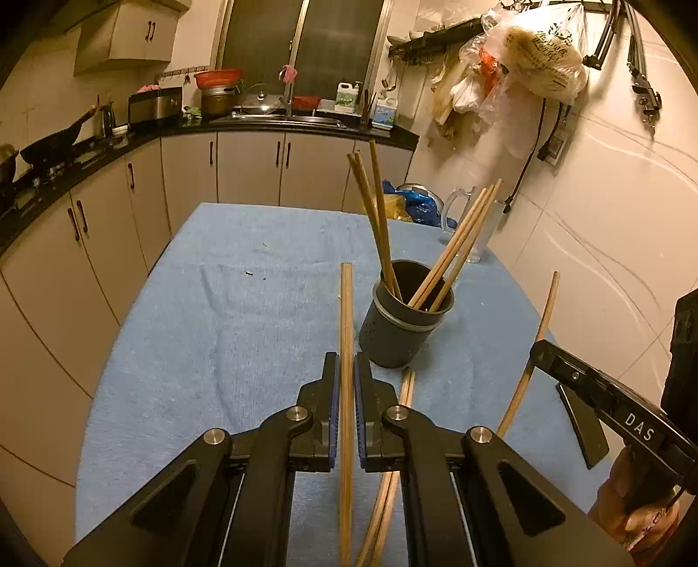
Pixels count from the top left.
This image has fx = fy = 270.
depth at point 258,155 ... 48.5 in
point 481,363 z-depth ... 13.1 in
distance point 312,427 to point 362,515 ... 7.1 in
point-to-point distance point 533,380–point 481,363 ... 4.0 in
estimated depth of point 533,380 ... 12.6 in
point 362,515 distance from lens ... 6.7 in
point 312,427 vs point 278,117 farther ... point 278,117
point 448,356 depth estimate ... 13.0 in
